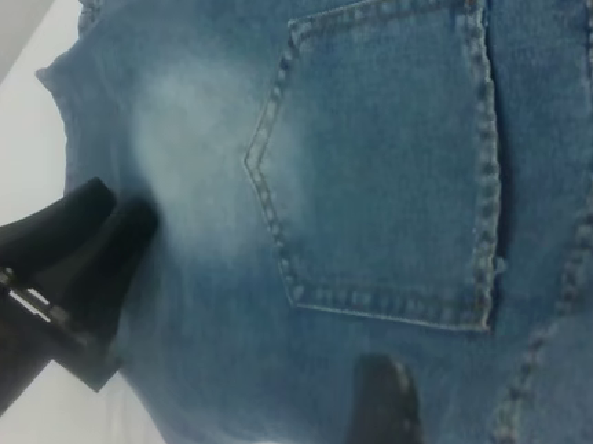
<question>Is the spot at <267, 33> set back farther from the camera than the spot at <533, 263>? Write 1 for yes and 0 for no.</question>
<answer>1</answer>
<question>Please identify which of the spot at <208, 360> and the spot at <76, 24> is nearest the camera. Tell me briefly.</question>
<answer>The spot at <208, 360> sits closer.</answer>
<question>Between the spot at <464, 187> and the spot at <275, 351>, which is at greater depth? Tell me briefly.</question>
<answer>The spot at <275, 351> lies farther out.</answer>
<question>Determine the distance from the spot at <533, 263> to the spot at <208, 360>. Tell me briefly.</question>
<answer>I get 0.195 m.</answer>
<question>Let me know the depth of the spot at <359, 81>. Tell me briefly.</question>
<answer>The depth is 0.306 m.</answer>
